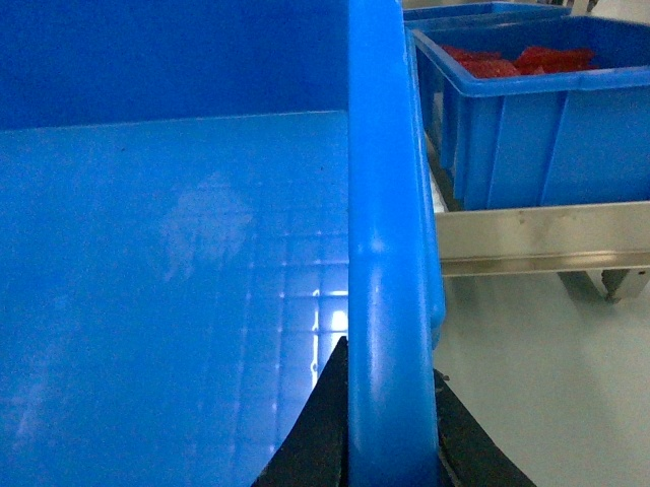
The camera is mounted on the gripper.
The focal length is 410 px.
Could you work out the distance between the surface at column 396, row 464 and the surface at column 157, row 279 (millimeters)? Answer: about 234 millimeters
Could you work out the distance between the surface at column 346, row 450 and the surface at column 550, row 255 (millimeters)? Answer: about 566 millimeters
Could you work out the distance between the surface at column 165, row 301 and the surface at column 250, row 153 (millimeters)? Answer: about 122 millimeters
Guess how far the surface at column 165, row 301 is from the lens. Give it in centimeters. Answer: about 25.6 centimeters
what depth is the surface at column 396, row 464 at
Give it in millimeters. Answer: about 67 millimeters
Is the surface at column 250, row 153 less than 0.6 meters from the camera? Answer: yes
